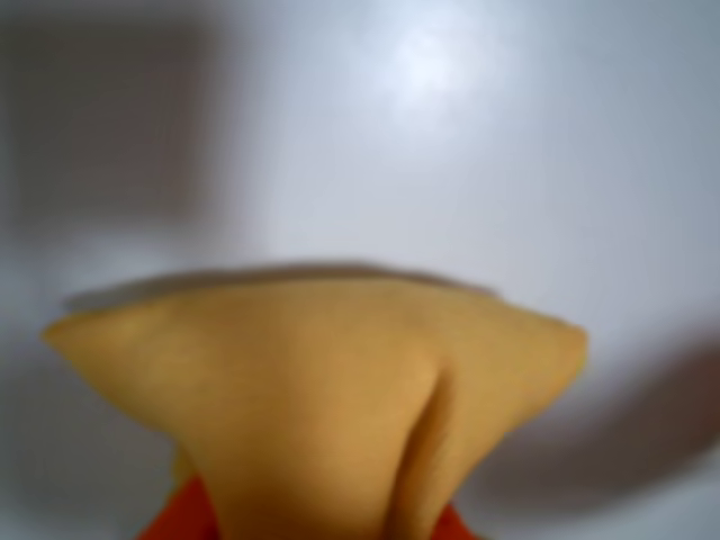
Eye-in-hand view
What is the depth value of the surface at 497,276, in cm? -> Looks like 11.9 centimeters.
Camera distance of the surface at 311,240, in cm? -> 10.3 centimeters or so.
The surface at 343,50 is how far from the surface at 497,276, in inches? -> It's about 3.0 inches.
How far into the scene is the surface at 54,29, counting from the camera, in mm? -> That's 76 millimeters.
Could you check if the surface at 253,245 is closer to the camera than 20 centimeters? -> yes
